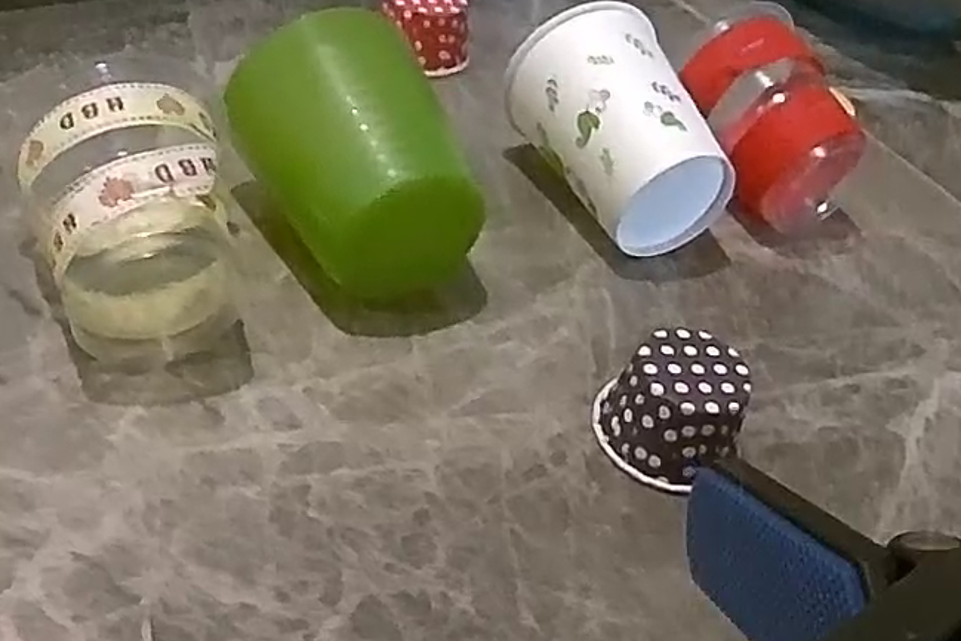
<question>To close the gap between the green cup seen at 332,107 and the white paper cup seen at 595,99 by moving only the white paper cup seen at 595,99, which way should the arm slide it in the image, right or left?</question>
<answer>Left.</answer>
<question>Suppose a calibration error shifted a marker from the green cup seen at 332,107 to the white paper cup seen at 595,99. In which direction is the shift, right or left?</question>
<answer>Right.</answer>
